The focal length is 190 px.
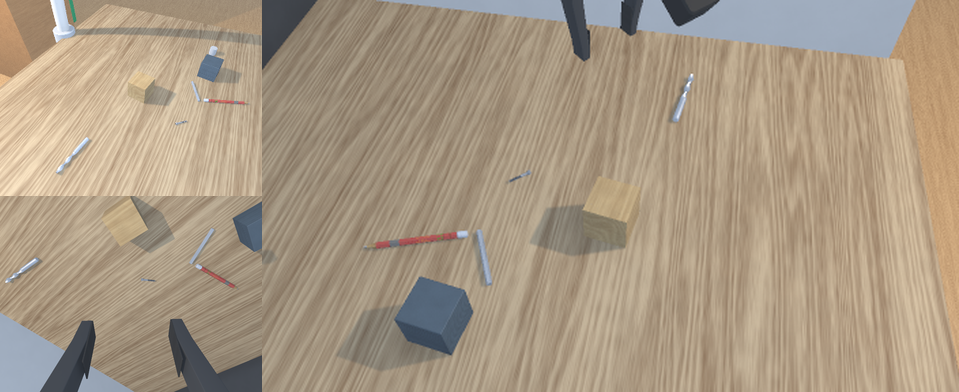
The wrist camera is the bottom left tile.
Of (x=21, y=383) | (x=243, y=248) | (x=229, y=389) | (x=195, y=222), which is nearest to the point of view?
(x=195, y=222)

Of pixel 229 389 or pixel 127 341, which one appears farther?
pixel 229 389

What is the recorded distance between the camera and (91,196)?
349 mm

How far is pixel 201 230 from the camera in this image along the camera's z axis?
0.388 metres

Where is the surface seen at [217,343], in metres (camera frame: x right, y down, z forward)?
(0.269, 0.153, 0.588)

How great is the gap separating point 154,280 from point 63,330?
1.001 feet

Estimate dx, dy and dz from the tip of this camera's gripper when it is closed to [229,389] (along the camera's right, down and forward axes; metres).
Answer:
(0.326, 0.294, 0.502)

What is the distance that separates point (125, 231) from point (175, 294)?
0.727 ft

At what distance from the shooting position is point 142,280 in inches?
17.90

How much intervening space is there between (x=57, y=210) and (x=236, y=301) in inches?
18.57

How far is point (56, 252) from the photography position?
1.349ft

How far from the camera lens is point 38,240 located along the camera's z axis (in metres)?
0.396

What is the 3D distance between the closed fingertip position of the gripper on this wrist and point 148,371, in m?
0.607

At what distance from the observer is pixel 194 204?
0.359 m

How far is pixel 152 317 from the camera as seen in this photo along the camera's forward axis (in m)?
0.523

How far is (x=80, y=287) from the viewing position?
1.523ft

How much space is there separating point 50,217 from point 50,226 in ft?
0.053

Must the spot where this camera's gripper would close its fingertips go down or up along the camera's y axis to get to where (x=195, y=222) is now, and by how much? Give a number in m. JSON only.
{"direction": "up", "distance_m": 0.165}

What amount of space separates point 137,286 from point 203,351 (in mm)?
332

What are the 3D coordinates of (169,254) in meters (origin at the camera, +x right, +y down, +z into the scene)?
(0.084, -0.086, 0.417)

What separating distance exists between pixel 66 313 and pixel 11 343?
0.225 metres

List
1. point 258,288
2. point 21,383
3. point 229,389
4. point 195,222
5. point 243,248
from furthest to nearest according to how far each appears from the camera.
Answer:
point 229,389, point 21,383, point 258,288, point 243,248, point 195,222

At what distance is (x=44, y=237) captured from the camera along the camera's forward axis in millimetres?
392

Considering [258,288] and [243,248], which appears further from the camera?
[258,288]

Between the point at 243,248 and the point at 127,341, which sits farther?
the point at 127,341

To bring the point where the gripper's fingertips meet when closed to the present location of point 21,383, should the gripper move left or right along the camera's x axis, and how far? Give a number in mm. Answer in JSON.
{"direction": "left", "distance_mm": 312}

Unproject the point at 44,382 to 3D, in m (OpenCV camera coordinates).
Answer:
(-0.270, 0.276, 0.590)
